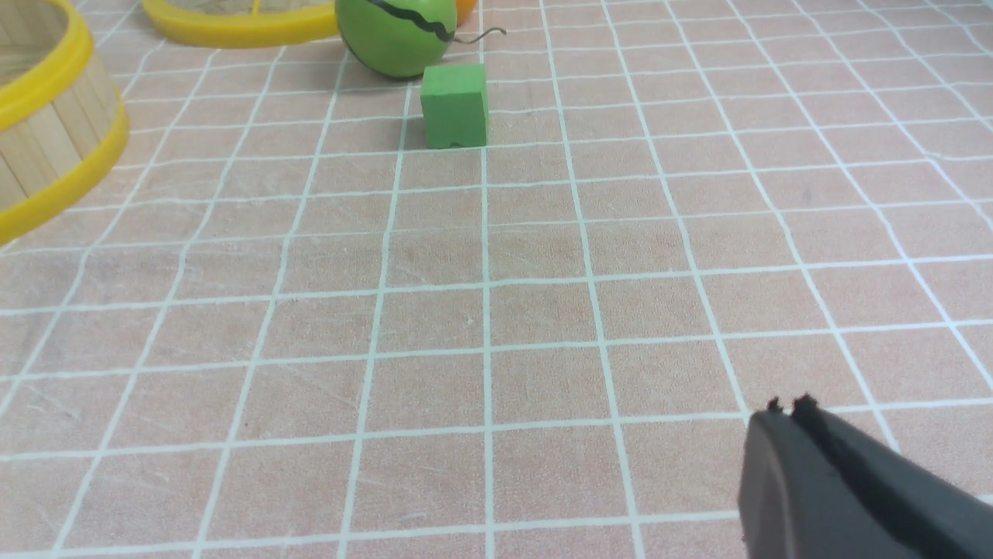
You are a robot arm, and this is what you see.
* **the green cube physical width:** 3.6 cm
